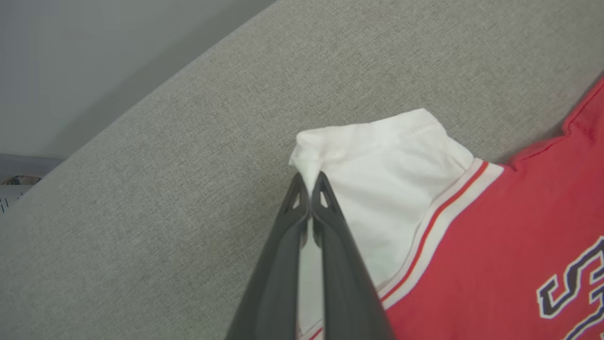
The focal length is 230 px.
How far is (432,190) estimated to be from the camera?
15.2cm

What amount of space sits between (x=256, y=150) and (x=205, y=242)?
74mm

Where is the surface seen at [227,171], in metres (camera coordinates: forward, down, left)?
(0.166, 0.007, 0.054)

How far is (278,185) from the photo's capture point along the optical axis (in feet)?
0.53

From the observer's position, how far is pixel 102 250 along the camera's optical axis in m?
0.16

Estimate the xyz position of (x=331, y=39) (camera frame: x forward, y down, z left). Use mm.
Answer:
(181, -96, -24)

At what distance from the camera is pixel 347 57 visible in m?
0.18

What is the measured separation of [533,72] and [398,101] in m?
0.10

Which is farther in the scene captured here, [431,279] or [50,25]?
[50,25]

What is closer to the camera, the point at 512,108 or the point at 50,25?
the point at 512,108

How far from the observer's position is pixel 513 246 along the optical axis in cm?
14.6

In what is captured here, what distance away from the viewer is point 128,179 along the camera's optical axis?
0.568 ft

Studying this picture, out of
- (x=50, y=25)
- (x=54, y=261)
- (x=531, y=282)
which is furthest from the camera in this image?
(x=50, y=25)

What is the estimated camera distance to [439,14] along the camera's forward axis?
0.582ft

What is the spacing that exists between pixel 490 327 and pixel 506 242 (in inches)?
2.20

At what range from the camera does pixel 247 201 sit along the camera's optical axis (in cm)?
16.1

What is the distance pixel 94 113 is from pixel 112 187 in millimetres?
328

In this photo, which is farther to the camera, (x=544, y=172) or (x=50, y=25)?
(x=50, y=25)

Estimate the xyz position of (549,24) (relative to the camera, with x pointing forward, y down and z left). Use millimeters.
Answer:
(170, -108, -196)

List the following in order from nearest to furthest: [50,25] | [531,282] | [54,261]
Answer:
[531,282], [54,261], [50,25]

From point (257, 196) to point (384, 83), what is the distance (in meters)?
0.12

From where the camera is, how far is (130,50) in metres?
0.33

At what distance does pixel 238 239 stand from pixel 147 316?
8.4 cm
